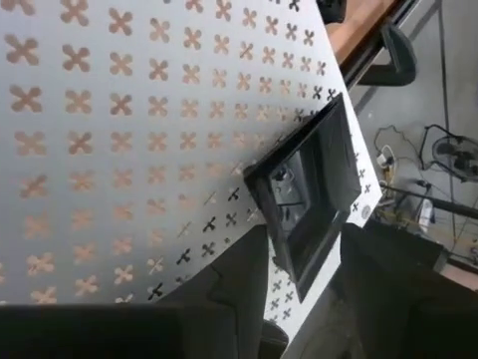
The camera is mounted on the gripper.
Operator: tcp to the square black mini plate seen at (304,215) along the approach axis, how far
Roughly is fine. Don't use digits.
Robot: Two inches
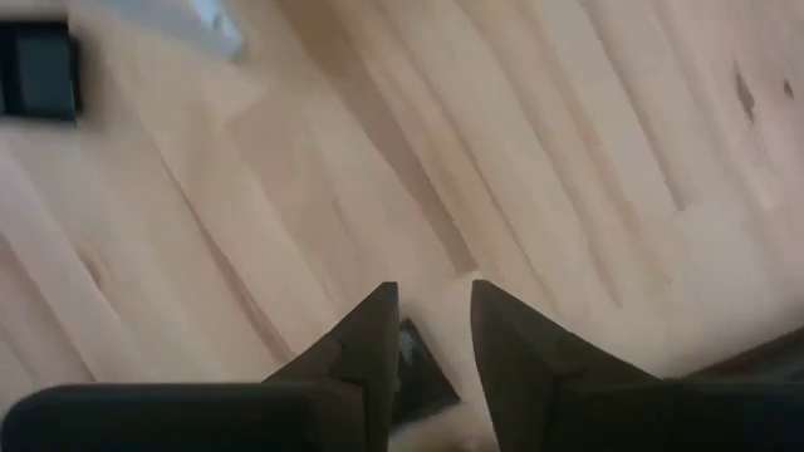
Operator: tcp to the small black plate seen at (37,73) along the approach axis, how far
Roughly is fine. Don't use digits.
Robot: Six inches
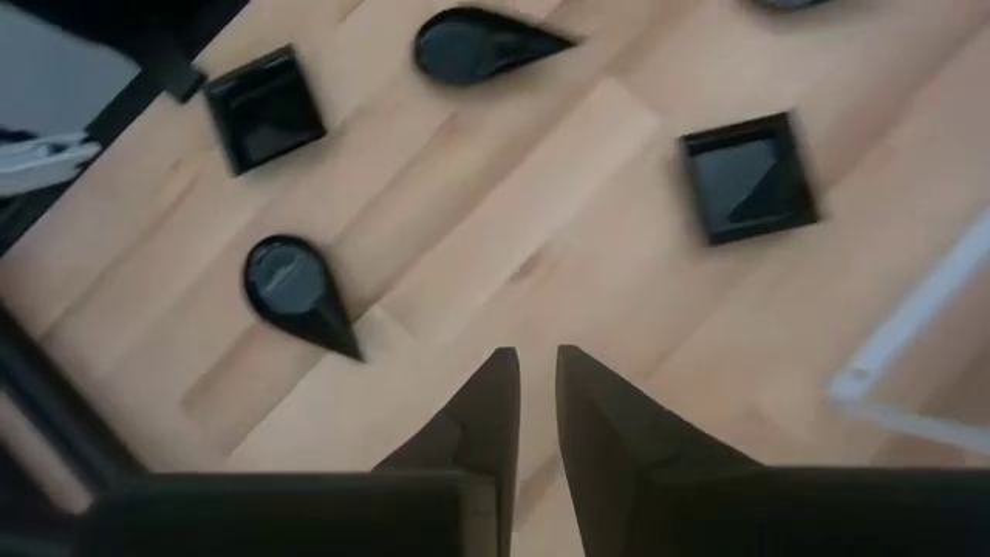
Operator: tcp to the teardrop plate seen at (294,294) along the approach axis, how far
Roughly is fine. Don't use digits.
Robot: Six inches
